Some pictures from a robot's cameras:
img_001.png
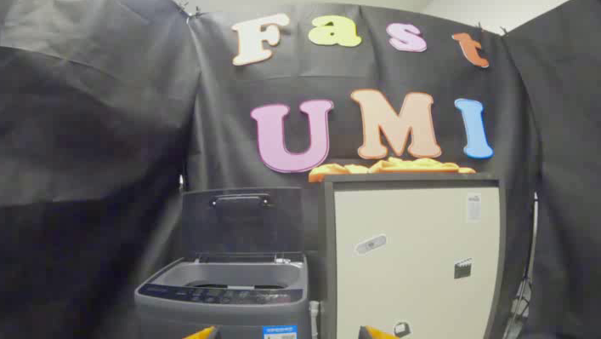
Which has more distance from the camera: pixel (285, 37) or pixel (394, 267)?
Pixel (285, 37), by depth.
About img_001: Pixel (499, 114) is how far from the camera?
That's 982 mm.
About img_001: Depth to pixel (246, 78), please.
1060 mm from the camera.
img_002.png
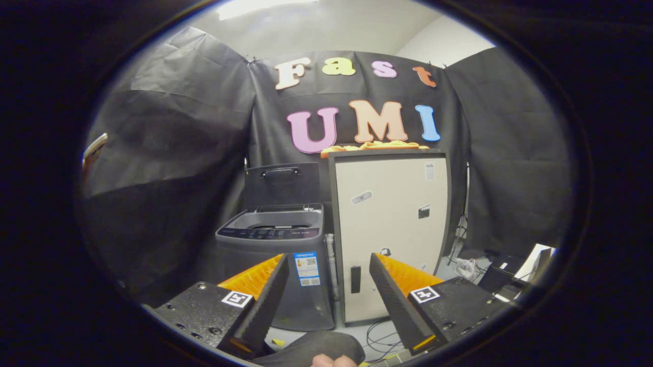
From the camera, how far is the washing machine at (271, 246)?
Close to 397 mm.
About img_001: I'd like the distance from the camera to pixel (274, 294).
It's about 445 mm away.
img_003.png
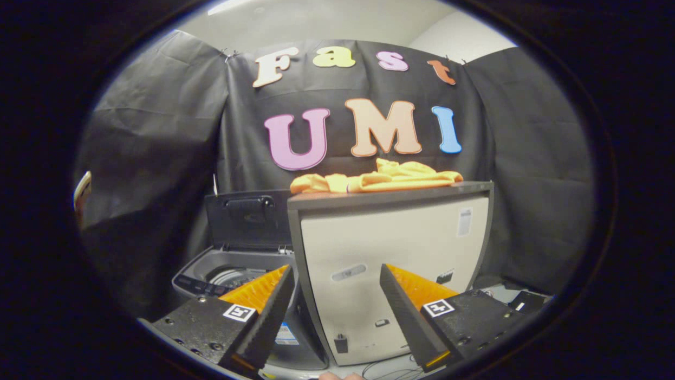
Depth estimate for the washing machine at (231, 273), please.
Maybe 460 mm.
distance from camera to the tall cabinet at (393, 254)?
Roughly 212 mm from the viewpoint.
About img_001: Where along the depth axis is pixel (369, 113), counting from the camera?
I'd say 970 mm.
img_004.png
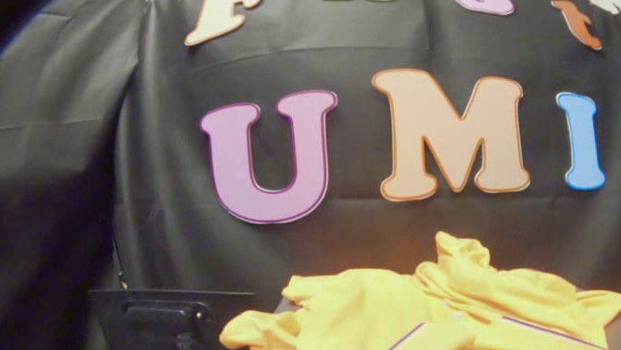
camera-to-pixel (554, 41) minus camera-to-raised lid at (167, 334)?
162 mm farther.
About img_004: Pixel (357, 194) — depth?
Somewhere near 566 mm.
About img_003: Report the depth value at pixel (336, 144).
Depth: 710 mm.
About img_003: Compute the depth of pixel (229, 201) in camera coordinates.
485 mm.
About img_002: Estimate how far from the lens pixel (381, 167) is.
About 380 mm.
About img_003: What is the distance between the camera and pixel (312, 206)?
It's roughly 186 mm from the lens.
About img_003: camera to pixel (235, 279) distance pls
Roughly 448 mm from the viewpoint.
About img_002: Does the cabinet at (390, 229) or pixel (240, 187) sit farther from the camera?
Pixel (240, 187) lies farther out.
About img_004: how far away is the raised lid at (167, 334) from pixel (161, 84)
Around 626 mm, point to point.
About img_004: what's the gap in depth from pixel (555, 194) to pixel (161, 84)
by 180 mm
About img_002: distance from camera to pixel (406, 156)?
Close to 377 mm.
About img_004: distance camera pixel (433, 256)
Approximately 526 mm.
